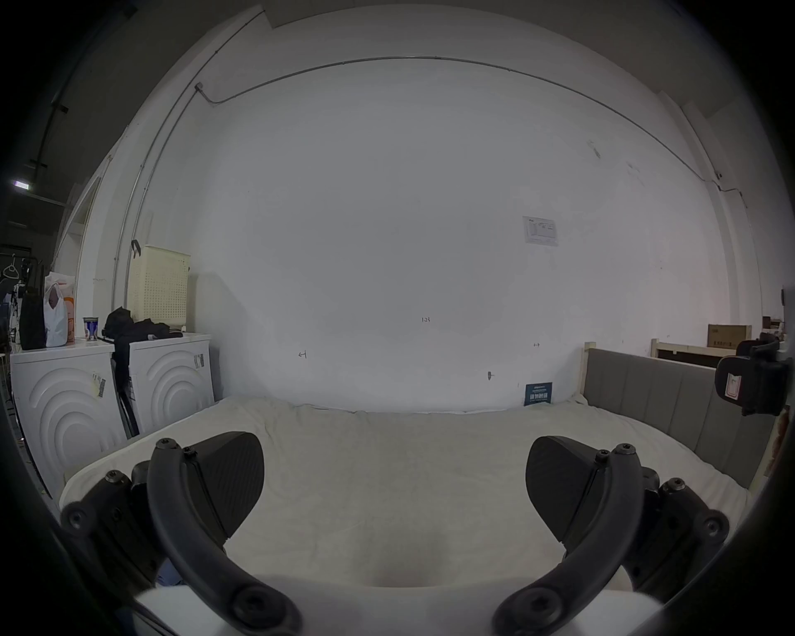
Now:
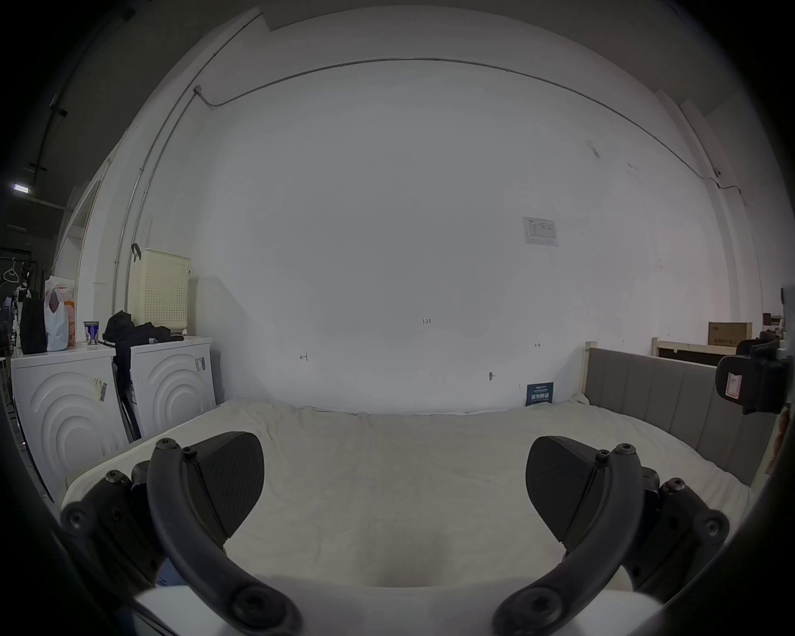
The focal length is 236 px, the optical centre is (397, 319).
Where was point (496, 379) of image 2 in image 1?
[494, 379]
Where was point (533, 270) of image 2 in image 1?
[533, 270]
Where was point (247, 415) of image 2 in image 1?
[245, 412]
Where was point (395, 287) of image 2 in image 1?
[394, 285]
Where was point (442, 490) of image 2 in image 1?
[440, 488]
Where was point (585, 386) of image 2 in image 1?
[584, 386]
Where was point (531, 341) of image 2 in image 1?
[530, 341]
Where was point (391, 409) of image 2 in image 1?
[389, 407]
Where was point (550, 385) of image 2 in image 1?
[549, 385]
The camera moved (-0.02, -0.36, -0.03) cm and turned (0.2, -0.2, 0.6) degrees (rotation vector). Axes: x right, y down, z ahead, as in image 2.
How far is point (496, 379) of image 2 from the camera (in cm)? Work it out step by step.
Match in image 1: (494, 379)
Lens distortion: small
With the camera's turn undone = (494, 379) rotated by (-0.2, 0.2, -0.6) degrees = (496, 379)
Parallax in x = 496 - 496 = 0 px, too small to triangulate
Estimated depth ~ 114.5 cm
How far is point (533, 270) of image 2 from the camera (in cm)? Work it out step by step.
Match in image 1: (533, 270)
Lens distortion: too large to triangulate
Estimated depth ~ 113.9 cm
